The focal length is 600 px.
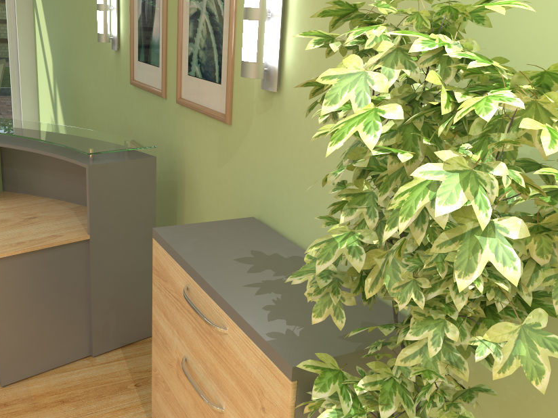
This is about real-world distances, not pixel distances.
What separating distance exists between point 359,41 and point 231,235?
46.9 inches

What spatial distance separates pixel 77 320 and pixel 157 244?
1038 millimetres

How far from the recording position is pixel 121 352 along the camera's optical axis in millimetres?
3334

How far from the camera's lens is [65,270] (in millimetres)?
3020

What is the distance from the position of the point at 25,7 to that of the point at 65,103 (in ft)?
7.19

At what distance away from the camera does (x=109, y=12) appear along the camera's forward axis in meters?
4.25

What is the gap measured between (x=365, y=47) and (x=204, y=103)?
187 cm

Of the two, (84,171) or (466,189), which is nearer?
(466,189)

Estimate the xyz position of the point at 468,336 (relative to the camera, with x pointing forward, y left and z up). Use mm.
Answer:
(1135, -355, -239)

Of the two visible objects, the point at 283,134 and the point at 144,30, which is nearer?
the point at 283,134

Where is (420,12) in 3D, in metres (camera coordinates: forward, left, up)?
(1.02, -0.24, 0.34)

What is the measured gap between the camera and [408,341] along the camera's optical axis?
4.16ft

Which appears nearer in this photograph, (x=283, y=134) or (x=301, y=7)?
(x=301, y=7)

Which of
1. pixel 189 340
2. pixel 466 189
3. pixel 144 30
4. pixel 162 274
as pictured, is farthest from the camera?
pixel 144 30

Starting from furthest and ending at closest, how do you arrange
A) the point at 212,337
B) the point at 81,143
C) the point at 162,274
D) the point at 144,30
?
the point at 144,30 → the point at 81,143 → the point at 162,274 → the point at 212,337

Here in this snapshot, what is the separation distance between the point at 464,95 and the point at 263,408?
3.62ft

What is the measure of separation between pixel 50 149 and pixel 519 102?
9.44 ft

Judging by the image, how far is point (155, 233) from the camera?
2.41 m

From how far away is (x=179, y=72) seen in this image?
330cm

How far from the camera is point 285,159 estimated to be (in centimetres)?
241

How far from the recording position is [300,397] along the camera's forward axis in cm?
157

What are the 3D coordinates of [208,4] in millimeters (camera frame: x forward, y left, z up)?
(2916, 346, 1001)

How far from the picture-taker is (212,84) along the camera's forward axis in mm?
2952
